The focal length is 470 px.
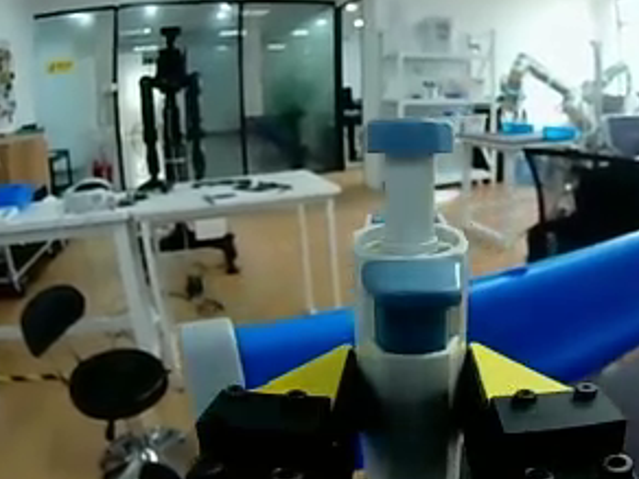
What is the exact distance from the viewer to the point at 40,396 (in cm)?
167.5

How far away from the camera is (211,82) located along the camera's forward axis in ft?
17.54

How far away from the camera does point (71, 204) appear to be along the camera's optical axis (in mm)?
1536

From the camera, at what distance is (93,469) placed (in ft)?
4.37

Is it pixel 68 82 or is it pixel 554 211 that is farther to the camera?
pixel 68 82

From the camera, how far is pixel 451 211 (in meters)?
4.01

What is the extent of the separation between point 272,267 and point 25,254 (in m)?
1.78

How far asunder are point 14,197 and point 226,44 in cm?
426.5

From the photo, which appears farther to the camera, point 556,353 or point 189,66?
point 189,66

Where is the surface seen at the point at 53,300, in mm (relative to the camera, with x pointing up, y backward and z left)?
(-204, -1220, 799)

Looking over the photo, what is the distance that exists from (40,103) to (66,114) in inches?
15.48

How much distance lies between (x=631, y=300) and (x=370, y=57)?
4.86 m

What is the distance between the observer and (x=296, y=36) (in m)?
5.42

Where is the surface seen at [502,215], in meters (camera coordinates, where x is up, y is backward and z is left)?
(0.183, -3.705, -1.533)

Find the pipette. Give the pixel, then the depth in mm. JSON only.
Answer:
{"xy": [408, 263], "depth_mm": 96}

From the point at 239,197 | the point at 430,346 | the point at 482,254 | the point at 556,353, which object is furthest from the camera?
the point at 482,254

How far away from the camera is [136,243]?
1.70 meters

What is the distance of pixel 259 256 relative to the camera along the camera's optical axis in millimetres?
3286
